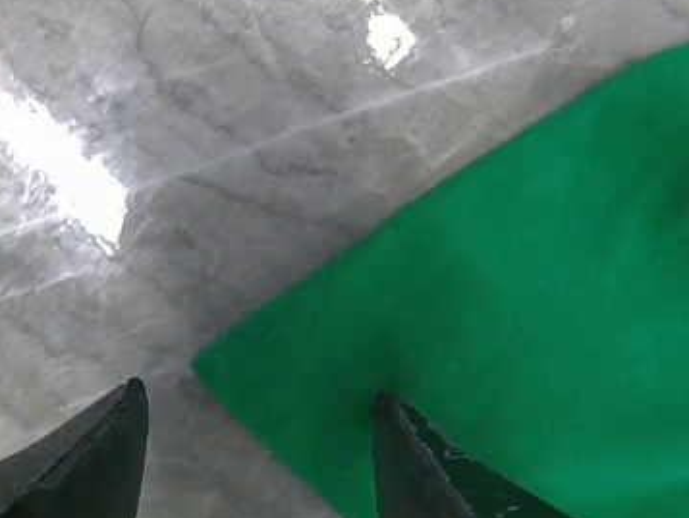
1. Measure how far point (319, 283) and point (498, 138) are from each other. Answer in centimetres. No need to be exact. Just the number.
4
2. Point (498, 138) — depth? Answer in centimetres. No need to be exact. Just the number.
15
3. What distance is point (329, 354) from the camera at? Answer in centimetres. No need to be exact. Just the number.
15
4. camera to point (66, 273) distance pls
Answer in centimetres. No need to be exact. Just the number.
15
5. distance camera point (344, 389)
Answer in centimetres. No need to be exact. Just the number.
16
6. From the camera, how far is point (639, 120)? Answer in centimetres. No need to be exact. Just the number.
15
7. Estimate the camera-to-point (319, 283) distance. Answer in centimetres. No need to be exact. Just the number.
15
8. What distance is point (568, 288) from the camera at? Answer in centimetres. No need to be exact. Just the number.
15
